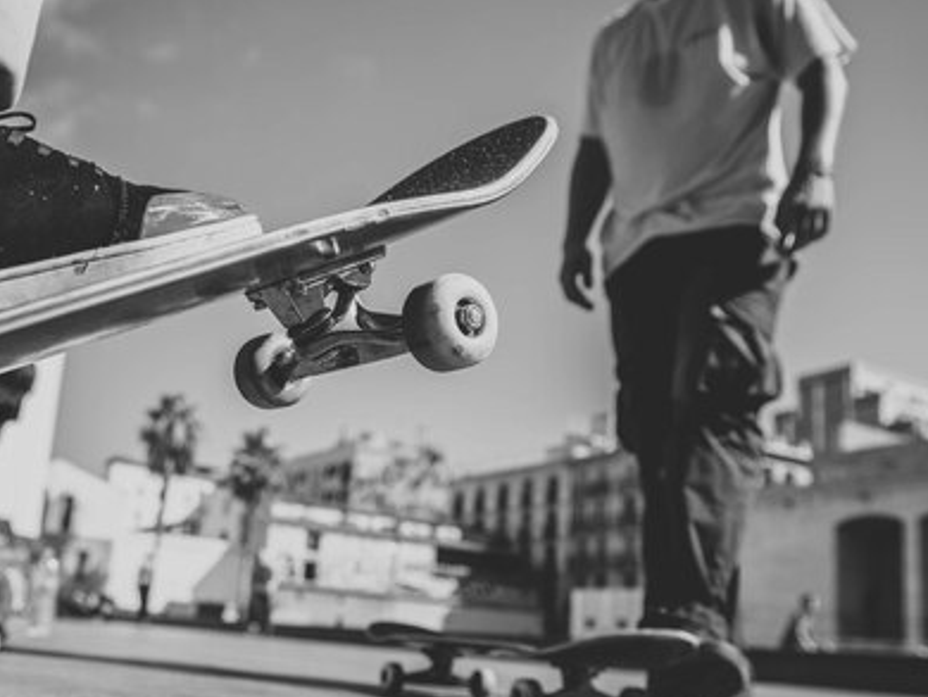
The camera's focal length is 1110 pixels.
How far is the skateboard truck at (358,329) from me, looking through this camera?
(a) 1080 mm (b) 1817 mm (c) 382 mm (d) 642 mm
d

